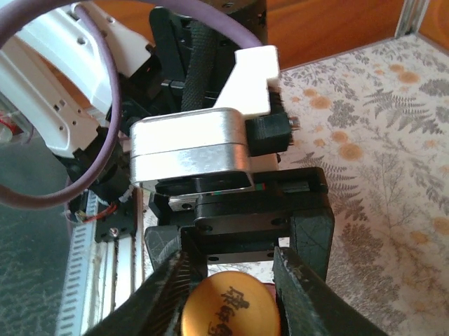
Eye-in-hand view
Q: Tell the distance of the fingers tips to the cap at column 227, row 311.
[a] 0.8 inches
[b] 1.6 inches
A: a
